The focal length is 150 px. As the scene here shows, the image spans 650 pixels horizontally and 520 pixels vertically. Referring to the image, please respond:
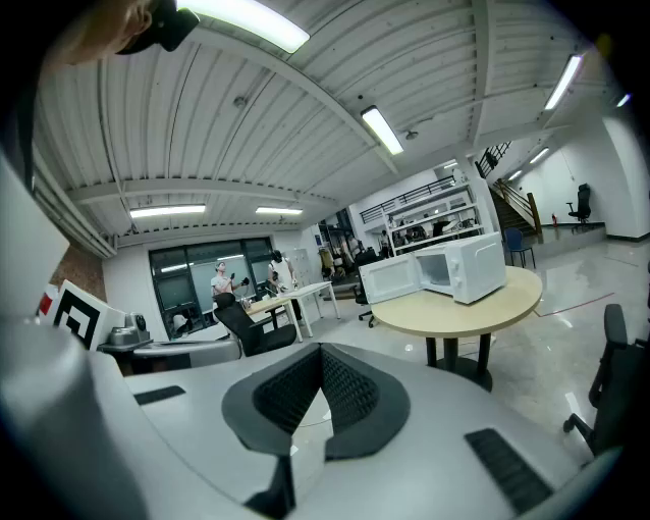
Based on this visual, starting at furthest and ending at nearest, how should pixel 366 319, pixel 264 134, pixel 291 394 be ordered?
pixel 366 319
pixel 264 134
pixel 291 394

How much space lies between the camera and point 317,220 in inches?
196.92

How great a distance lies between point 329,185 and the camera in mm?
3543

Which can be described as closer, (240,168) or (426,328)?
(426,328)

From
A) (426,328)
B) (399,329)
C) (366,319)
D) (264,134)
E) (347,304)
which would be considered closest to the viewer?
(426,328)

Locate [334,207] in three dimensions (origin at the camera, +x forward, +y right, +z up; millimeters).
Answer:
(4568, 297, 1598)

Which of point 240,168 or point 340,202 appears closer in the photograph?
point 240,168

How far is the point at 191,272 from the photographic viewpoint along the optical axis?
3.298 m

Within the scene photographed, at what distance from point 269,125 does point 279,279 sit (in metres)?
2.330

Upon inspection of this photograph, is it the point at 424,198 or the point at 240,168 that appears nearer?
the point at 240,168

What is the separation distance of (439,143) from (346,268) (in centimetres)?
452.4

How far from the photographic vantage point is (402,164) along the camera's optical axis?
321.5cm

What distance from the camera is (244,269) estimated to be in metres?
4.326

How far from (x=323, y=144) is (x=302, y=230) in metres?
3.429

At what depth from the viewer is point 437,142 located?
241.7 cm

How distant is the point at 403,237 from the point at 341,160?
2203 millimetres

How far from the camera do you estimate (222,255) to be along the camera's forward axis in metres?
3.976

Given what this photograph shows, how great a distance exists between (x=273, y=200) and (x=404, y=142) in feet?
9.991

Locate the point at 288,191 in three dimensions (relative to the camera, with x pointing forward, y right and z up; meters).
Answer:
(3.226, -0.795, 1.534)

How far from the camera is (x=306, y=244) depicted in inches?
212.37

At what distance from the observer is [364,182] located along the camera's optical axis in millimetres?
3809

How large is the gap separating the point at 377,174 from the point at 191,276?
18.083ft

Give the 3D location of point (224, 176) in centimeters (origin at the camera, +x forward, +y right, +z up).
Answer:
(211.5, -164.7, 139.5)
